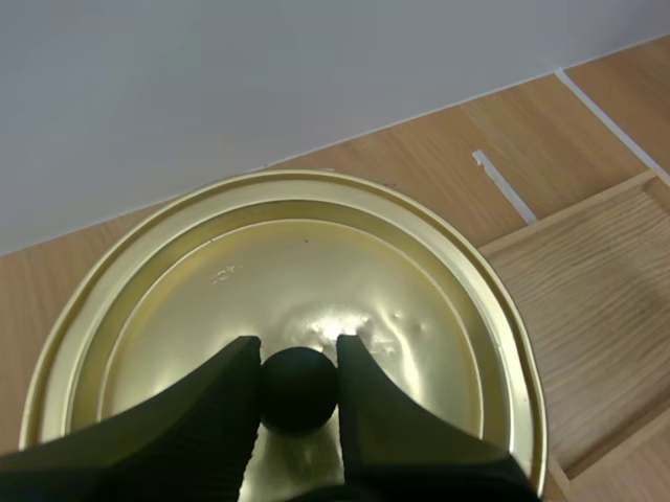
Depth reading at the lid at <313, 261>? (in mm) Return JSON. -> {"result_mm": 164}
closest to cam between the spot at <546, 150> and the spot at <331, 275>? Return JSON. -> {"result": "spot at <331, 275>"}
So how far is the spot at <436, 278> from the lid at <313, 261>? (in mm) Return JSON. -> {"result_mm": 49}
